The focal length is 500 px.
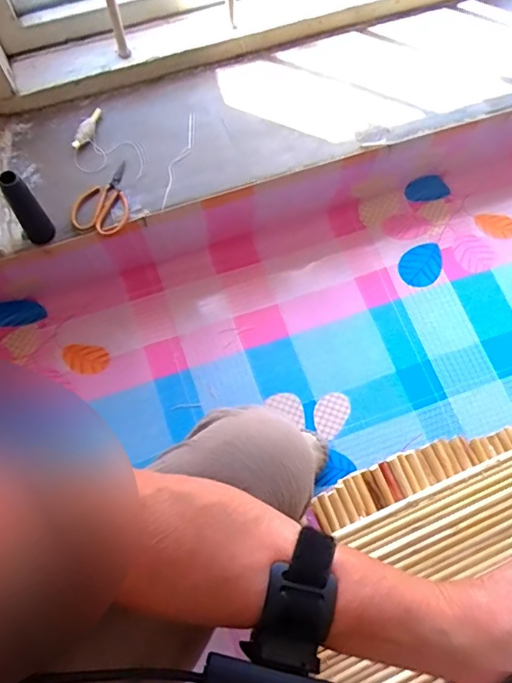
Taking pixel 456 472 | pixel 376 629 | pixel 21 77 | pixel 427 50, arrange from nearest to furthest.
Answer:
pixel 376 629 → pixel 456 472 → pixel 21 77 → pixel 427 50

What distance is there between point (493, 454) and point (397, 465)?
9.4 centimetres

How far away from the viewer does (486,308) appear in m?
0.81

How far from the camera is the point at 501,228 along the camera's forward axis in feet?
2.79

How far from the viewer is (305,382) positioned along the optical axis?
0.78 m

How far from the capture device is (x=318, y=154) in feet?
2.34

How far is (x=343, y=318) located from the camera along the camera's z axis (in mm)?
807

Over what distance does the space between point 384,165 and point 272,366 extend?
35.8 cm

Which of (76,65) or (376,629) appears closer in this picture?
(376,629)

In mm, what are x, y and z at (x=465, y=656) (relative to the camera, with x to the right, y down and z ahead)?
(104, 156, 248)

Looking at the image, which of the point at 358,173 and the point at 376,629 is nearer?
the point at 376,629

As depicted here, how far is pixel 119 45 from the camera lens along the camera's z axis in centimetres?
69.3

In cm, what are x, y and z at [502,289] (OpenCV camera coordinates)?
(40.3, -8.4, 81.9)

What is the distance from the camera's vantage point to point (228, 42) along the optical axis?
0.75 meters

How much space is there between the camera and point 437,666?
0.838 feet

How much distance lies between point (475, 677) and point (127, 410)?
24.64 inches

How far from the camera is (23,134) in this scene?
75.0 cm

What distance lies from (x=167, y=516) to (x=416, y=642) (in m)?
0.14

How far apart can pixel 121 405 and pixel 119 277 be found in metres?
0.21

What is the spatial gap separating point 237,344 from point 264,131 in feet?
1.06

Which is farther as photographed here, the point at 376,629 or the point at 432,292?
the point at 432,292

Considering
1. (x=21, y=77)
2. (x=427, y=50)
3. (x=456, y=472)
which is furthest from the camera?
(x=427, y=50)

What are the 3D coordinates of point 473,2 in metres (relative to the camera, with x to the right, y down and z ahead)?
(0.335, -0.523, 0.773)
